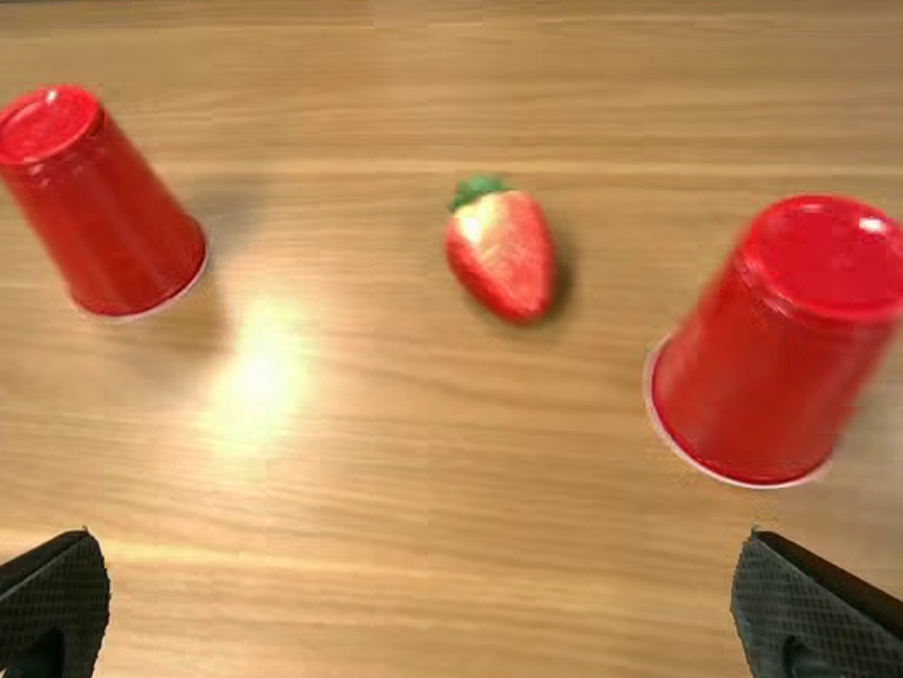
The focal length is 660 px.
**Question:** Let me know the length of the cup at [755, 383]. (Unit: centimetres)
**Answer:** around 13.9 cm

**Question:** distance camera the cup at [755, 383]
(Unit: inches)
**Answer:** Roughly 10.5 in.

